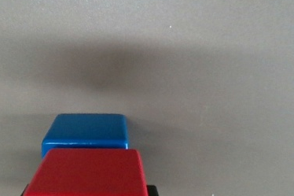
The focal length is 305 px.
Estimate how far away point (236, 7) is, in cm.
20.2
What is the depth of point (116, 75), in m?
0.21
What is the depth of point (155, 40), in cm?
20.6
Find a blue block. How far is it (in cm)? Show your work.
Position in the image: (86, 134)
Edges: (44, 136), (126, 127)
Apparent size = sqrt((126 - 44)^2 + (136 - 127)^2) = 82 px
True size: about 5.2 cm
Distance from the camera = focal length * true size / apparent size = 305 * 5.2 / 82 = 19.3 cm
